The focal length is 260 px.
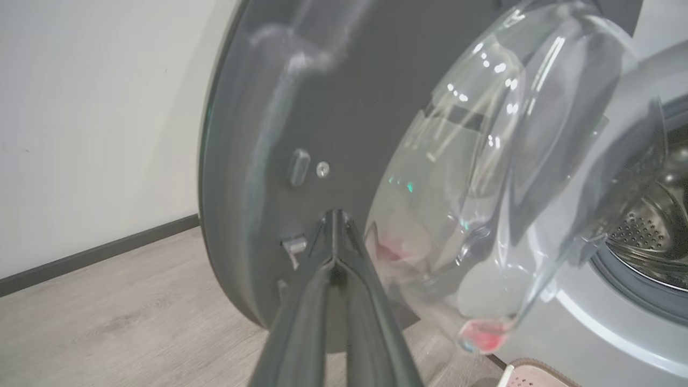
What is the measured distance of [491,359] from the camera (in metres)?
0.589

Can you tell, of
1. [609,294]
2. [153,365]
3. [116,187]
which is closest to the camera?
[609,294]

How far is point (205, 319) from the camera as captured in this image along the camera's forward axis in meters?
0.594

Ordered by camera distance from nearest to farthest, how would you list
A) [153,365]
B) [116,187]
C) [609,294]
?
[609,294], [153,365], [116,187]

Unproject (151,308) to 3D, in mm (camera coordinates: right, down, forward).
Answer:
(-438, 284, 596)

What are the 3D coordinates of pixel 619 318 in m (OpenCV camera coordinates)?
(0.451, 0.217, 0.400)

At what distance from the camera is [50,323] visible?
1.748 ft

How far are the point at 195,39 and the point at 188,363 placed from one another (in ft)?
2.252

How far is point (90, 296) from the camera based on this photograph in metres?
0.596

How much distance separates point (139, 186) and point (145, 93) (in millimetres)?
244

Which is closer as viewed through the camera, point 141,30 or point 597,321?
point 597,321

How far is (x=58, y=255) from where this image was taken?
638 mm

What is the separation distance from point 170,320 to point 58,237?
14.17 inches

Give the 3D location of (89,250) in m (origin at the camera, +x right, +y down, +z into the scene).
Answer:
(-0.668, 0.173, 0.678)

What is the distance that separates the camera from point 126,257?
0.700 m

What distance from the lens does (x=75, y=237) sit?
25.29 inches

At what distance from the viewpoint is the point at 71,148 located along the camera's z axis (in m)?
0.546

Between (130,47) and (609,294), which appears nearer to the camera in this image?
(609,294)

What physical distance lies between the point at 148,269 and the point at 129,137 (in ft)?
1.117

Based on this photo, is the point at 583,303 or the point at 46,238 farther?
the point at 46,238

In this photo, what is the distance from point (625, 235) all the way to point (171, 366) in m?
0.819

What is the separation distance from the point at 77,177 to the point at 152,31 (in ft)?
1.214

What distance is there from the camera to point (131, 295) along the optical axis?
61.5 cm
